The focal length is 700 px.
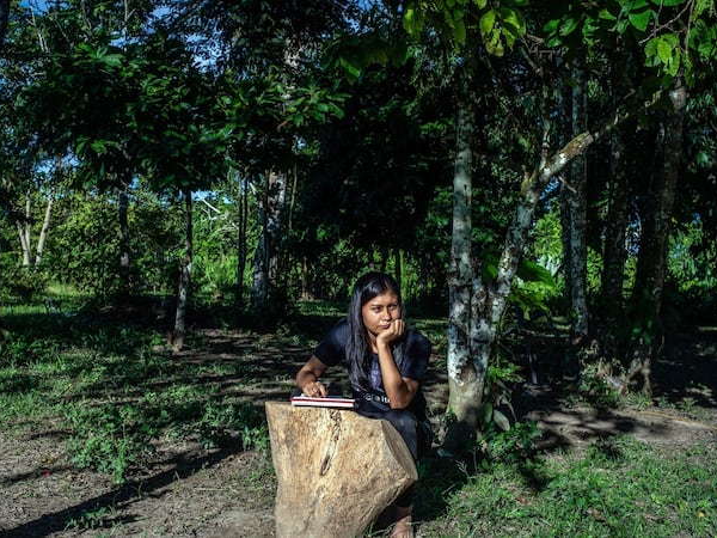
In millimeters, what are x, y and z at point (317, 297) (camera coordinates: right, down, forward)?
(-1504, 1021, 25421)

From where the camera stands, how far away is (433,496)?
451cm

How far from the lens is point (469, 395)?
5290 mm

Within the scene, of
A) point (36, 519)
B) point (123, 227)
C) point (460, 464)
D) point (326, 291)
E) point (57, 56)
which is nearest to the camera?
point (36, 519)

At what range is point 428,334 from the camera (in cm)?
1357

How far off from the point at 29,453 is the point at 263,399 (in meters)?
2.34

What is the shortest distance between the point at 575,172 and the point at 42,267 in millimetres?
12929

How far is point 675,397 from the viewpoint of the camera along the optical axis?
8.13 meters

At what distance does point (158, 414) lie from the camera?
6.35 meters

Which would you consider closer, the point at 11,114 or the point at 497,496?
the point at 497,496

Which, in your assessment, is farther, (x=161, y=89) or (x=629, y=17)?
(x=161, y=89)

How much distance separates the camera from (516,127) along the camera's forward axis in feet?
21.9

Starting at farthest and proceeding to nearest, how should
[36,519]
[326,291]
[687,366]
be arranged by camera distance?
1. [326,291]
2. [687,366]
3. [36,519]

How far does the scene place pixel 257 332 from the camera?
1179cm

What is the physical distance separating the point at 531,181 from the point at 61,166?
1287 cm

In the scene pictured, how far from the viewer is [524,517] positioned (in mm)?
4271

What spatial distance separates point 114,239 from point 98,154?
285 inches

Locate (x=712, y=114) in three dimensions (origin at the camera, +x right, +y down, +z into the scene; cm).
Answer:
(554, -242, 1111)

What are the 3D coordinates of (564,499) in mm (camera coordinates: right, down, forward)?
(1298, 1449, 4448)

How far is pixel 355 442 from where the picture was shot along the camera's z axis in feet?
11.5

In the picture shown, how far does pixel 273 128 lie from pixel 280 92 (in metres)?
0.44

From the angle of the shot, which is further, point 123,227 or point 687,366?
point 123,227

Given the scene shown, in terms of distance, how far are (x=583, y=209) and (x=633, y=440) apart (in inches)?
106
